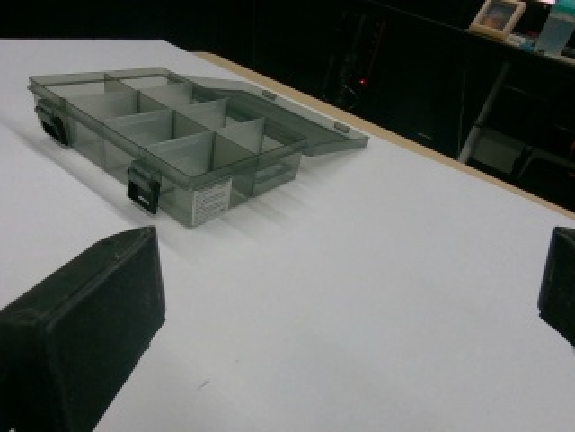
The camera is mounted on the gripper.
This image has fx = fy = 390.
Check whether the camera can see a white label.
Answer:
yes
